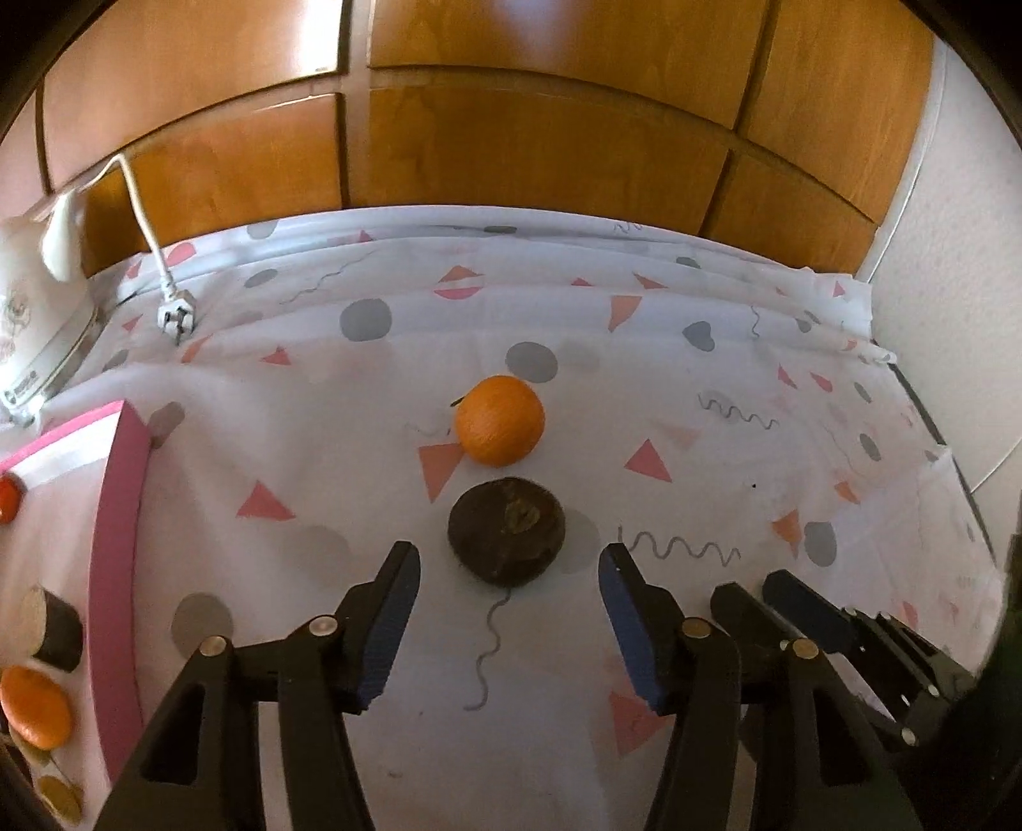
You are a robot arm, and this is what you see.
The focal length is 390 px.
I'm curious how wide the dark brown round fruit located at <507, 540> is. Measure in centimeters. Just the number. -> 4.2
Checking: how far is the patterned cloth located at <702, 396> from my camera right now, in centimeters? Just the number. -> 22.6
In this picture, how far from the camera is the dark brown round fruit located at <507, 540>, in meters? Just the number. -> 0.132
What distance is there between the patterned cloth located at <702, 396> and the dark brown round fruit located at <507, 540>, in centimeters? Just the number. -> 16.7
